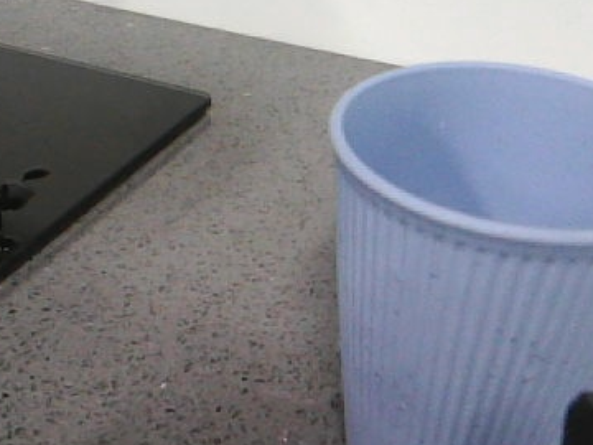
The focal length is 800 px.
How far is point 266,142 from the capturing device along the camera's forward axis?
0.400 m

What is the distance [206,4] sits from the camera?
515mm

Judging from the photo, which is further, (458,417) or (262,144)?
(262,144)

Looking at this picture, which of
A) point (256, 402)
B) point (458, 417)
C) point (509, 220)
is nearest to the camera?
point (458, 417)

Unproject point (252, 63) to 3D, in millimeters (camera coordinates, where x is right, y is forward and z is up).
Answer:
(-26, 477, 94)

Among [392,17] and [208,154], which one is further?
[392,17]

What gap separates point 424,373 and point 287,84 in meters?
0.295

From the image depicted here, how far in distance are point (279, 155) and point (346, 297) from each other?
0.202 metres

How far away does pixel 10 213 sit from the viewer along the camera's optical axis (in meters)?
0.323

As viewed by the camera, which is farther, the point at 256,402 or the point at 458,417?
the point at 256,402

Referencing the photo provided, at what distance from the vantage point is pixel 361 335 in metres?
0.194

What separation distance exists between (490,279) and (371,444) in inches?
2.97

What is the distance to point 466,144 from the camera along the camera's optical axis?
22.4 centimetres

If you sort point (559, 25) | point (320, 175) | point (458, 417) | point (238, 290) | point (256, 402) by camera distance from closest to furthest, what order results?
point (458, 417) < point (256, 402) < point (238, 290) < point (320, 175) < point (559, 25)

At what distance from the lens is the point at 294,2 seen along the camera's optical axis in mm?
491

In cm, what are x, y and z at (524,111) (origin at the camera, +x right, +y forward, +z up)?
(6.0, 21.7, 2.9)

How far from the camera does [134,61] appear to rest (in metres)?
0.472

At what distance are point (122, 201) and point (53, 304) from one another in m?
0.072

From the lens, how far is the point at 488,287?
160mm

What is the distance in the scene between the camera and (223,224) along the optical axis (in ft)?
1.111

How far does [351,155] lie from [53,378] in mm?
141

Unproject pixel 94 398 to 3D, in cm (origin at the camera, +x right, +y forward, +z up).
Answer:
(-6.4, 25.2, -5.5)

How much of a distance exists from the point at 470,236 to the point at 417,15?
336 mm
